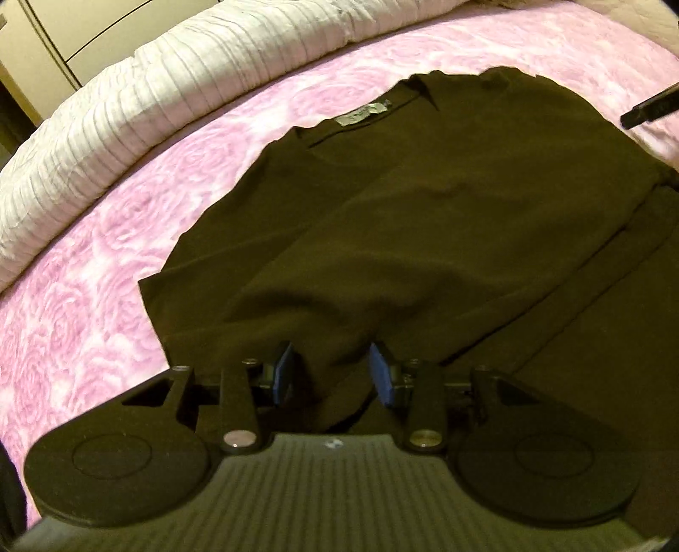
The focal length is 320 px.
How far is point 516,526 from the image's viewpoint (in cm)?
3.5

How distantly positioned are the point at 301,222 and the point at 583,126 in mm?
277

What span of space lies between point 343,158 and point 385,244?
9.6 cm

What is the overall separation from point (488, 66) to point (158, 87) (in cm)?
39.2

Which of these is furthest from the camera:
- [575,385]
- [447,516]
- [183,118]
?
[183,118]

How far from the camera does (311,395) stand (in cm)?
15.1

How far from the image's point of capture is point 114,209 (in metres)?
0.303

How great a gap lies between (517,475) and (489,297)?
0.125 meters

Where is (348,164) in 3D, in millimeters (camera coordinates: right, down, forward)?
(9, -92, 233)

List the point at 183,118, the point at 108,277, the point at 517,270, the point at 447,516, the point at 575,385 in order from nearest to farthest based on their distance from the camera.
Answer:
1. the point at 447,516
2. the point at 575,385
3. the point at 517,270
4. the point at 108,277
5. the point at 183,118

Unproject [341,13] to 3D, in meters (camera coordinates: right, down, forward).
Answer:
(0.006, -0.363, 0.311)

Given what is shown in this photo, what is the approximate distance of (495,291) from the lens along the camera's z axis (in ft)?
0.520

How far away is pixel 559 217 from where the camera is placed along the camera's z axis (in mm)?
171

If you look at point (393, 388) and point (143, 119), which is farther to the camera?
point (143, 119)

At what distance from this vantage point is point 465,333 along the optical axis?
153 mm

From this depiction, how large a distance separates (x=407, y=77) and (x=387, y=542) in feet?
1.235

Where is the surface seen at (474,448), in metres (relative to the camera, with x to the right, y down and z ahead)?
(0.029, 0.035, 0.057)

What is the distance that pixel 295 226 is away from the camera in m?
0.213

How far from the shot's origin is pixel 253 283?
183mm

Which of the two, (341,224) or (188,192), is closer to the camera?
(341,224)

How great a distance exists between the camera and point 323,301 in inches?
6.51

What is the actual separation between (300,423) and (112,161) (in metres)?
0.377

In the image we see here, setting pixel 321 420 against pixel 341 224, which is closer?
pixel 321 420
